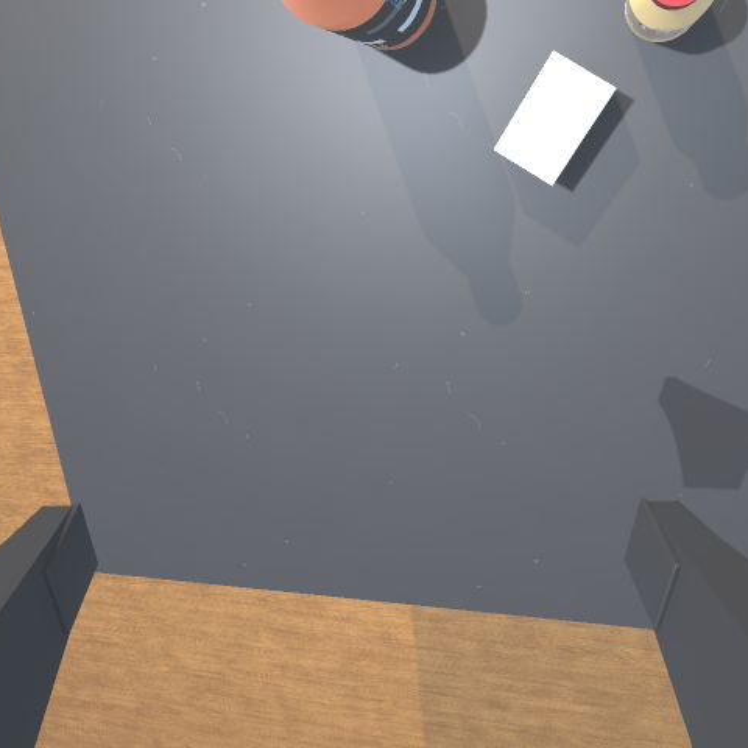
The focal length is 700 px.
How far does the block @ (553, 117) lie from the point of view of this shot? 42.5 centimeters
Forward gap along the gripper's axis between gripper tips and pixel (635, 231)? 35.7 centimeters
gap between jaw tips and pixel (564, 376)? 41.9 centimeters
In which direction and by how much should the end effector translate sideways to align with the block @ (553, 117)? right: 12.0 centimeters
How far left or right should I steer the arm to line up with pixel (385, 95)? right: 2.0 centimeters
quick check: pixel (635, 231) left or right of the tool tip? right
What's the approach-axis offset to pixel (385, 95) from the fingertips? 42.8 centimeters
